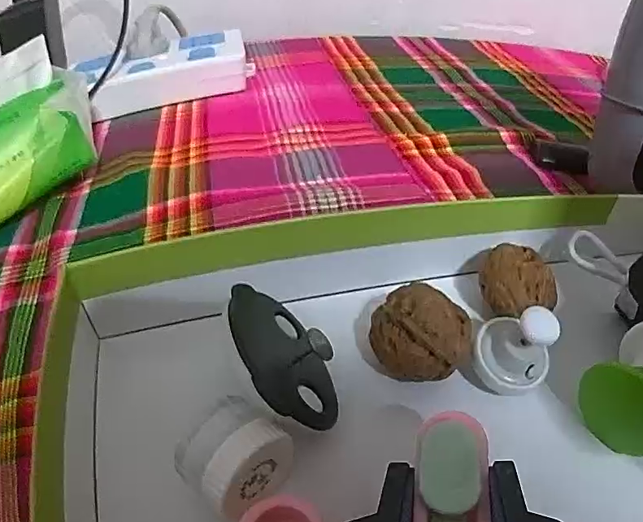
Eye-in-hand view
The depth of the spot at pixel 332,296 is 18 centimetres.
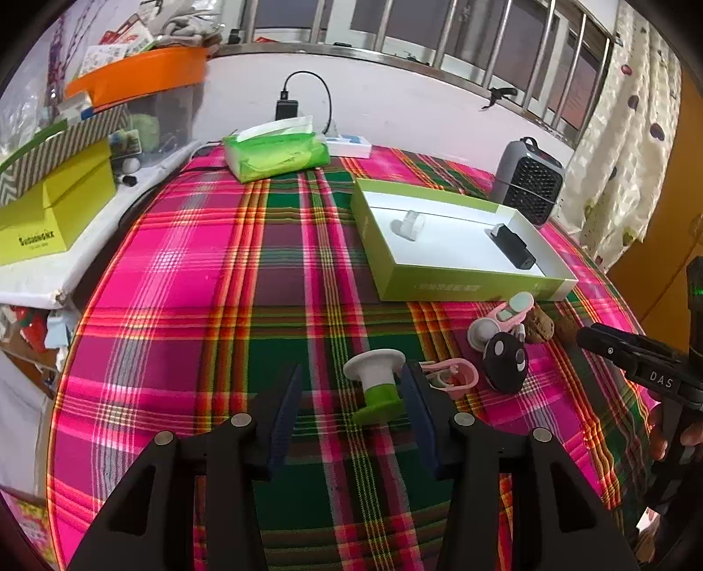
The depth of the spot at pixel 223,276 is 19 centimetres.
